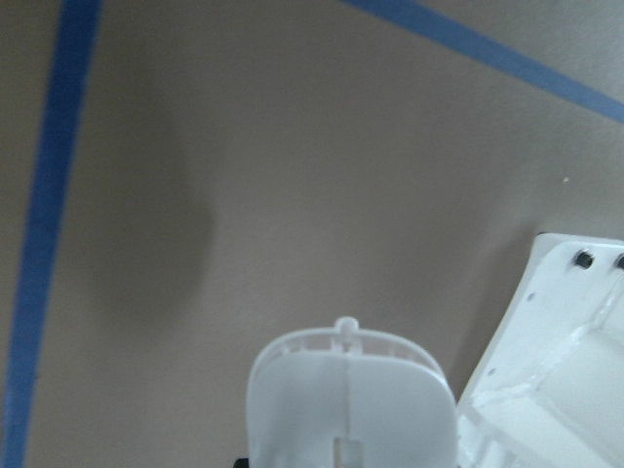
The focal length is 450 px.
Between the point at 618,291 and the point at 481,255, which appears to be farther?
the point at 618,291

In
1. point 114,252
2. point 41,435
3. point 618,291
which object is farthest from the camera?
point 618,291

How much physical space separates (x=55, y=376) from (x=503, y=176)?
0.27 metres

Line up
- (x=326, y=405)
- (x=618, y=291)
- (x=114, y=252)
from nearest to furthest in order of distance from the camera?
(x=326, y=405)
(x=114, y=252)
(x=618, y=291)

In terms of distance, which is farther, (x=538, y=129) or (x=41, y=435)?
(x=538, y=129)

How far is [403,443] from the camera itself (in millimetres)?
134

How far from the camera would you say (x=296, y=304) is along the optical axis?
0.24 metres

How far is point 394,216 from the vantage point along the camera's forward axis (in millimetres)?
248

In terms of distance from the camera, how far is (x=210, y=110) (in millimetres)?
177

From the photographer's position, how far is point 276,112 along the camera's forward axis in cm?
18.9

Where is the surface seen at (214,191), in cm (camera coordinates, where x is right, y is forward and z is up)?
(-4.2, 19.8, 1.9)

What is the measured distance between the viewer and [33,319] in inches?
7.14

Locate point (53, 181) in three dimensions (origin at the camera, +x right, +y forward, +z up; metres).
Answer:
(-0.094, 0.163, 0.020)

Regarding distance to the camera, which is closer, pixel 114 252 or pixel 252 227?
pixel 114 252

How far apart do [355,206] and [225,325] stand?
0.09m

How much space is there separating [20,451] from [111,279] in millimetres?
95

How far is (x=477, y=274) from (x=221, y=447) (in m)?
0.20

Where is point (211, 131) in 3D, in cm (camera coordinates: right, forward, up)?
(-4.1, 18.4, 4.3)

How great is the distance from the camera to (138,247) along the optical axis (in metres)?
0.19

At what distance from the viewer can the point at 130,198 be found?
17.8cm

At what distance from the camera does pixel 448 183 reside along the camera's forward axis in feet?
0.84

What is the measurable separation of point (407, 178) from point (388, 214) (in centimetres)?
2.2

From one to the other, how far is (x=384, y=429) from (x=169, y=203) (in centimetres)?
11.9
